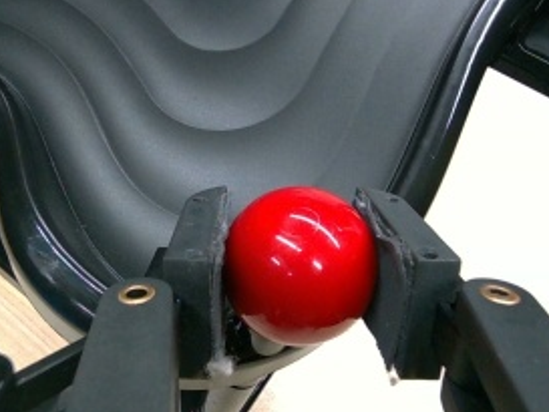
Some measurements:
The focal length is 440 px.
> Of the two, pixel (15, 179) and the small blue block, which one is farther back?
not found
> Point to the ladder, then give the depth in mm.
not in frame
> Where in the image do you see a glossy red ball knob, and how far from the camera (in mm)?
(302, 264), 79 mm
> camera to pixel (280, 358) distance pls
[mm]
99
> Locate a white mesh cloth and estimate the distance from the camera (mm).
white mesh cloth not visible
